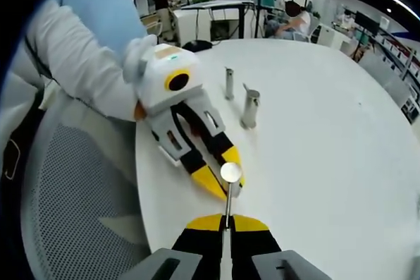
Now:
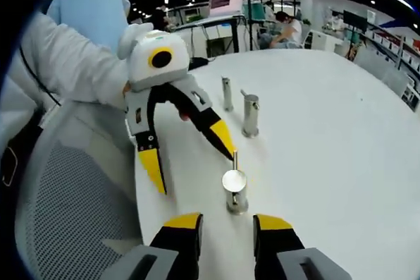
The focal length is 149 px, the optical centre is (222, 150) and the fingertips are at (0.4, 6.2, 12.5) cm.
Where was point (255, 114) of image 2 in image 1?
[255, 109]
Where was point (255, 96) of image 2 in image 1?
[257, 92]
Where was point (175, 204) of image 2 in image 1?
[175, 184]
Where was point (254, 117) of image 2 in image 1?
[254, 111]
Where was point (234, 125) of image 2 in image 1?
[233, 115]
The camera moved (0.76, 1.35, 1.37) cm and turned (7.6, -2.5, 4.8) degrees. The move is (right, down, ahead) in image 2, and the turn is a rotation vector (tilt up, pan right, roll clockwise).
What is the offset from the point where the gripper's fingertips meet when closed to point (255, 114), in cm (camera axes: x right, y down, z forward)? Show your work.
Match in image 1: (255, 109)
Lens distortion: too large to triangulate
Depth ≈ 19.5 cm
Right of the camera ≈ 4.5 cm
Down from the camera ≈ -4.8 cm
From the fingertips = (right, down, depth) - fingertips = (4.5, -4.8, 19.5) - (0.4, 6.2, 12.5) = (4.1, -11.0, 7.0) cm
Between the fingers? no
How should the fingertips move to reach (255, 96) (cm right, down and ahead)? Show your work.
Match in image 1: (257, 92)
Lens distortion: too large to triangulate
Depth ≈ 18.5 cm
Right of the camera ≈ 4.3 cm
Down from the camera ≈ -7.0 cm
From the fingertips = (right, down, depth) - fingertips = (4.3, -7.0, 18.5) - (0.4, 6.2, 12.5) = (3.9, -13.2, 6.0) cm
Between the fingers? no
